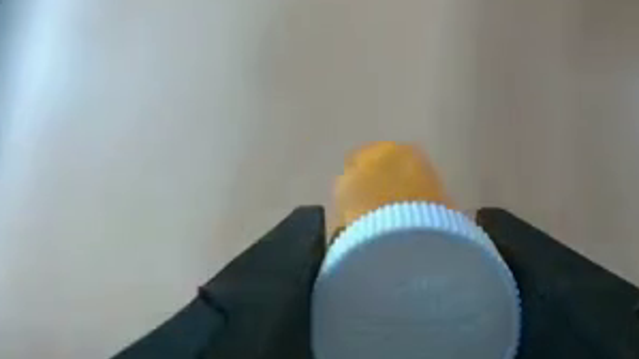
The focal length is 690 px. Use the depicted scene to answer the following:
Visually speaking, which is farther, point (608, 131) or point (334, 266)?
point (608, 131)

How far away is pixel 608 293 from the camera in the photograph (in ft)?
0.247

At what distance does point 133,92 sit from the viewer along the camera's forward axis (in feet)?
1.022

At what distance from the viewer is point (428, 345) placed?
88mm

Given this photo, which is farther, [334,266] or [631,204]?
[631,204]

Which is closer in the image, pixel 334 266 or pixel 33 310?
pixel 334 266

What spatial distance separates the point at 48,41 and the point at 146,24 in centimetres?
5.3

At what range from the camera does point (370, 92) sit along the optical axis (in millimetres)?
302

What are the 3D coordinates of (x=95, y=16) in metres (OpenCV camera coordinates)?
(-0.105, -0.077, 0.325)

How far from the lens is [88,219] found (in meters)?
0.309

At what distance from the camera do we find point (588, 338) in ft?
0.225

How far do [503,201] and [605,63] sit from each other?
90 mm

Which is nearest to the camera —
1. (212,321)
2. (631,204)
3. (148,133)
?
(212,321)

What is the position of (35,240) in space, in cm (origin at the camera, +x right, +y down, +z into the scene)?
(-12.6, 2.6, 31.5)

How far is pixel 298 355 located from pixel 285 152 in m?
0.216

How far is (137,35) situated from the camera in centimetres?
31.6

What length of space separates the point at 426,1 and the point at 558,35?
0.265ft

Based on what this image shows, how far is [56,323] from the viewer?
305 mm

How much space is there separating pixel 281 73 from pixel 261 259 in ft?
0.725

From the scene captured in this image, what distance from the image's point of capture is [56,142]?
32.1 cm

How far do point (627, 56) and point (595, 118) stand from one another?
0.036m

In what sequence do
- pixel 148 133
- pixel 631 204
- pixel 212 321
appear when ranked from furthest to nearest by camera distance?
pixel 631 204
pixel 148 133
pixel 212 321

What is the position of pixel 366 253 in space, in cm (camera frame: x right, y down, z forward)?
(0.6, 0.9, 8.6)
